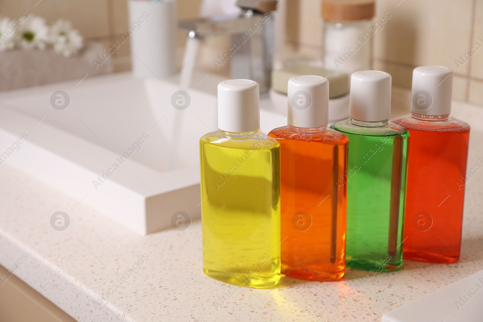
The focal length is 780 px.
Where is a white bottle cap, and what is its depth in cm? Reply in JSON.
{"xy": [238, 106], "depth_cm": 52.8}
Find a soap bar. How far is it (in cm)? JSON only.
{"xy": [306, 69], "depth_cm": 89.1}
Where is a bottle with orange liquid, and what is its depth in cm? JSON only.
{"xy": [312, 184], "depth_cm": 54.6}
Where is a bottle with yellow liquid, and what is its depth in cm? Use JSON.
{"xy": [240, 192], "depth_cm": 54.6}
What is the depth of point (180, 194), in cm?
66.6
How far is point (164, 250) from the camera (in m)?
0.627
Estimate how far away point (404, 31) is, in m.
0.916
